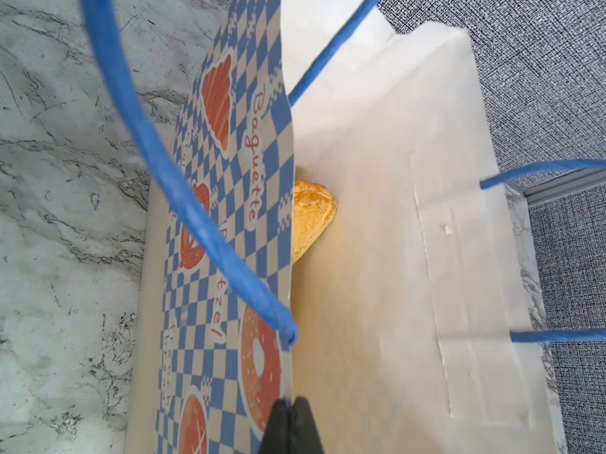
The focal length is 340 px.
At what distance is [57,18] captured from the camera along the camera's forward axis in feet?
1.07

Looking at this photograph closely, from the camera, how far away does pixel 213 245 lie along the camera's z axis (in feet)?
0.27

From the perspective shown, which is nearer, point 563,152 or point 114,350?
point 114,350

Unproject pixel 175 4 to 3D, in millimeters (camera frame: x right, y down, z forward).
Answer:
(-165, -269, 420)

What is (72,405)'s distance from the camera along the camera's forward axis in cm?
26.4

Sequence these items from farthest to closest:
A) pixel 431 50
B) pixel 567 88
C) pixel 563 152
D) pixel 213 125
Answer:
pixel 563 152, pixel 567 88, pixel 431 50, pixel 213 125

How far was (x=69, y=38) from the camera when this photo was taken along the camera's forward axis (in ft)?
1.08

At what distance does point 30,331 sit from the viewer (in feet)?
0.84

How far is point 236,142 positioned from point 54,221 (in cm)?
25.3

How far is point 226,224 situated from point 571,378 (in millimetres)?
891

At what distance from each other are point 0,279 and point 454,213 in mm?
335

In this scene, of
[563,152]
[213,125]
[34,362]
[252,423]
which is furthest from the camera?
[563,152]

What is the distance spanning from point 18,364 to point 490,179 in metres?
0.35

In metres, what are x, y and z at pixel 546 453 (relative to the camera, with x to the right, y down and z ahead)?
(0.098, 0.086, 0.143)

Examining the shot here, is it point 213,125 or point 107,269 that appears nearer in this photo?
point 213,125

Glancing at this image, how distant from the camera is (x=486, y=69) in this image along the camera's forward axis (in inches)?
23.02

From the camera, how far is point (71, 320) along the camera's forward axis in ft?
0.90

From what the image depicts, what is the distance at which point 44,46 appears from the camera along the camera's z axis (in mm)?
313

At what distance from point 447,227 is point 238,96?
130 mm

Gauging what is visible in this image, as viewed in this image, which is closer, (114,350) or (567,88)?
(114,350)

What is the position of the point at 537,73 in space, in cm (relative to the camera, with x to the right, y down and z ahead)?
(38.8, -24.0, 58.5)

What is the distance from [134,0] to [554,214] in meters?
0.94

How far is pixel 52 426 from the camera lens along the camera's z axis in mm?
253
